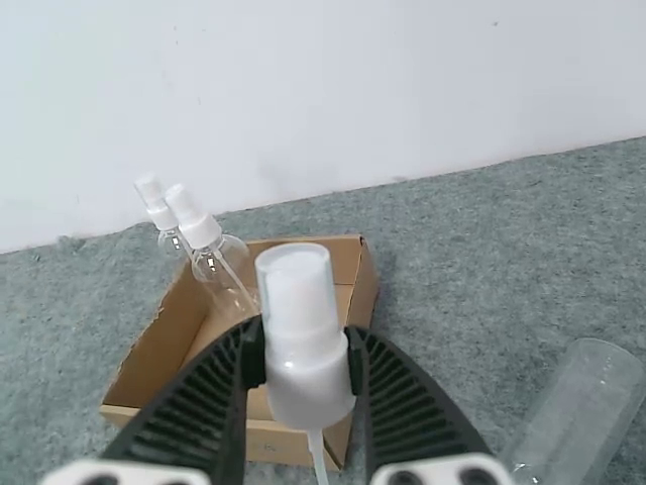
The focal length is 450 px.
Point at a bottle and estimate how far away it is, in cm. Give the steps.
Pixel: (220, 257)
Edge pixels: (192, 259), (241, 241)
Size in the image = sqrt((241 - 192)^2 + (259 - 241)^2) = 52 px
Real size ≈ 4.5 cm
Depth = focal length * real size / size in the image = 450 * 4.5 / 52 = 38.9 cm
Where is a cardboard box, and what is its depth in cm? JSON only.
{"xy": [185, 327], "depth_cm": 44.6}
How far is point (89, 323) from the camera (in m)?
0.562
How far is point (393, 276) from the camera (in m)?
0.466
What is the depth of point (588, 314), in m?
0.367
